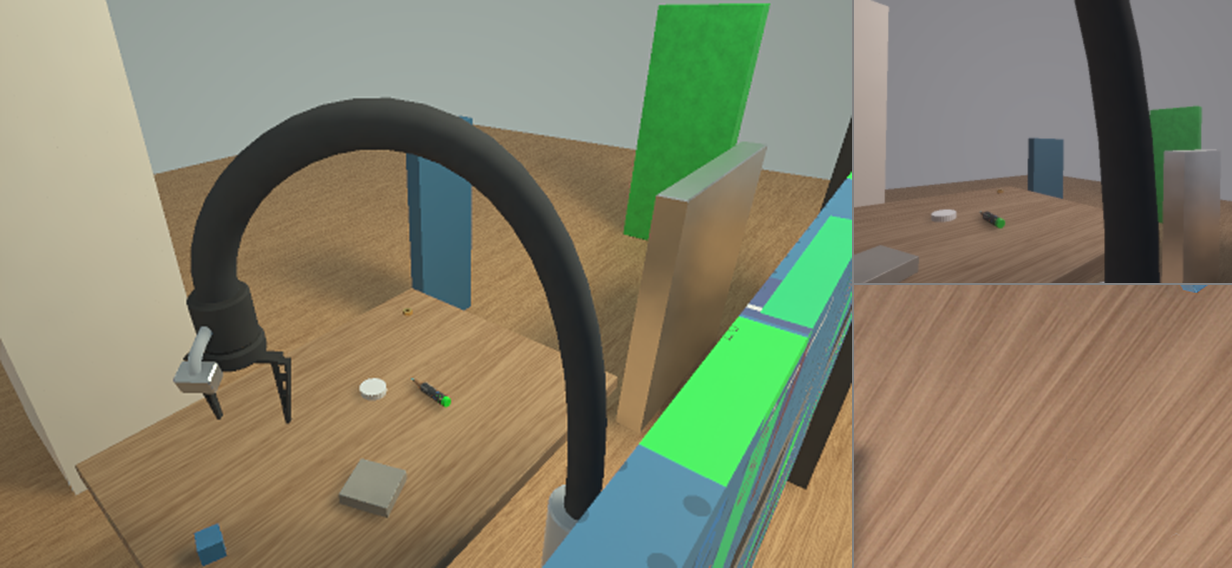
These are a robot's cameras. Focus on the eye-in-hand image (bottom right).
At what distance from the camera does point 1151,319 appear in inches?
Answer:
It's roughly 11 in from the lens.
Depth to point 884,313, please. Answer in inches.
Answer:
The camera is 11 in from point 884,313.
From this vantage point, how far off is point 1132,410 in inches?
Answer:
Depth: 11 in.
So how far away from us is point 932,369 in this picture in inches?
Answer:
Looks like 11 in.
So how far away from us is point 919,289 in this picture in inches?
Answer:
Depth: 11 in.
